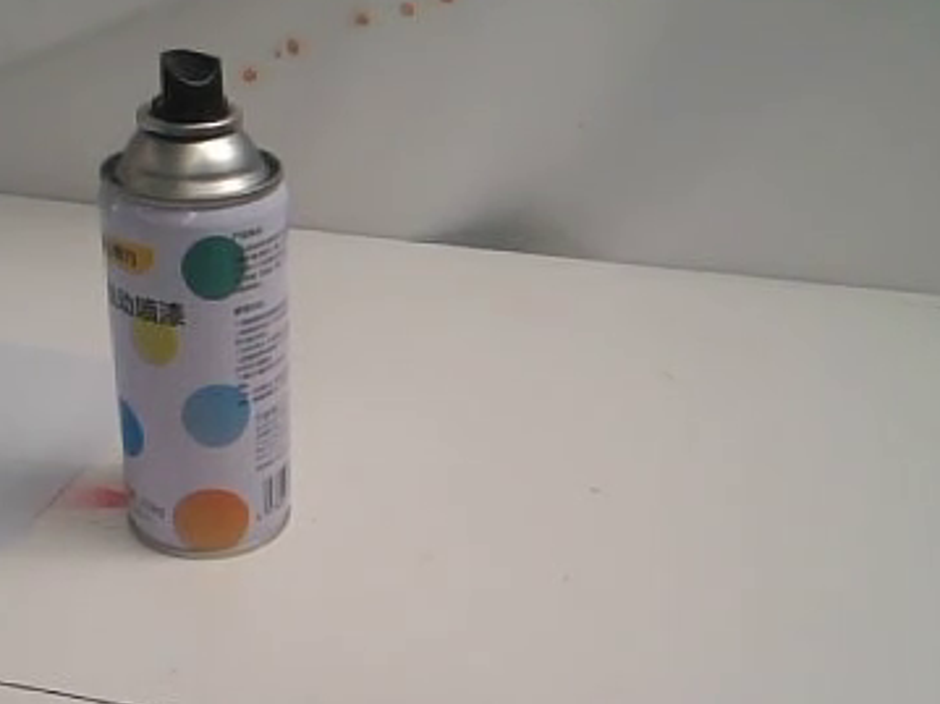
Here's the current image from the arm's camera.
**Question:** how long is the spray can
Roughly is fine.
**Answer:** 0.17 m

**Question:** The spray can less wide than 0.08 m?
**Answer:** yes

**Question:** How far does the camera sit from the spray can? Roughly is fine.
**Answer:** 0.42 m

